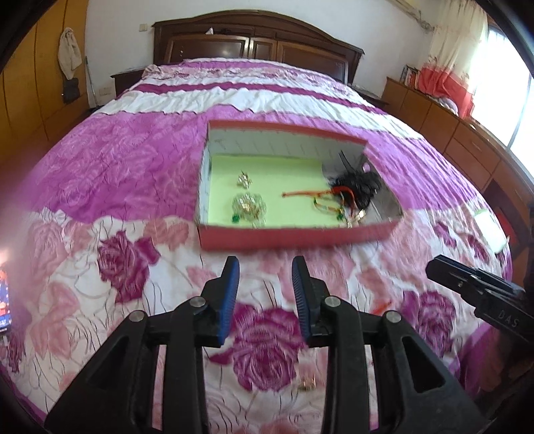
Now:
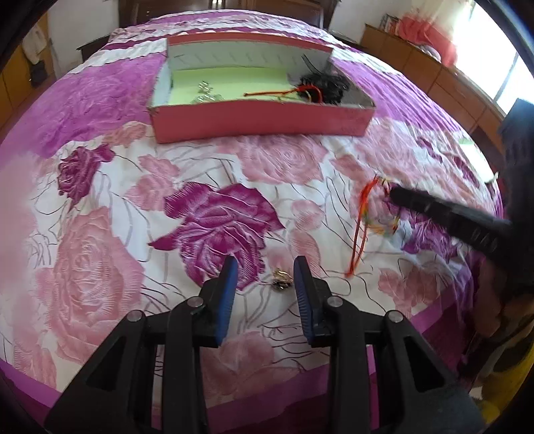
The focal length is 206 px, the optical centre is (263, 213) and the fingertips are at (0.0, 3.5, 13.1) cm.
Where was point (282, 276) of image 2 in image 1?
[308, 381]
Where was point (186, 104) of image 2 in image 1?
[234, 226]
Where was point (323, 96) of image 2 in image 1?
[356, 199]
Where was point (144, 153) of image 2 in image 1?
[191, 262]
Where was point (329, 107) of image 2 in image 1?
[361, 227]
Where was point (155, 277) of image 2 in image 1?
[212, 383]
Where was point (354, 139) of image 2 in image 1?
[379, 246]
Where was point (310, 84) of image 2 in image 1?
[344, 186]
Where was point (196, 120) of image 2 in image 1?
[243, 239]
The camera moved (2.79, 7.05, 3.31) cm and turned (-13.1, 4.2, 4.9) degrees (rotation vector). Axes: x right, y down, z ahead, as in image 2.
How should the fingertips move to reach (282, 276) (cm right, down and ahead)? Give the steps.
In image 1: (308, 381)
Lens distortion: too large to triangulate
Depth ≈ 13.5 cm
Right of the camera ≈ 1.3 cm
Down from the camera ≈ 4.3 cm
Offset = (right, down, depth) − fingertips = (1.3, 4.3, 13.5) − (0.0, 3.5, 13.1) = (1.3, 0.8, 0.4) cm
Between the fingers? yes
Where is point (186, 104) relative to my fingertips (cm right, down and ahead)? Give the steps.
In image 1: (234, 226)
Lens distortion: too large to triangulate
Depth ≈ 15.7 cm
Right of the camera ≈ -6.9 cm
Down from the camera ≈ -9.8 cm
Offset = (right, down, depth) − fingertips = (-6.9, -9.8, 15.7) − (0.0, 3.5, 13.1) = (-6.9, -13.3, 2.6) cm
Between the fingers? no
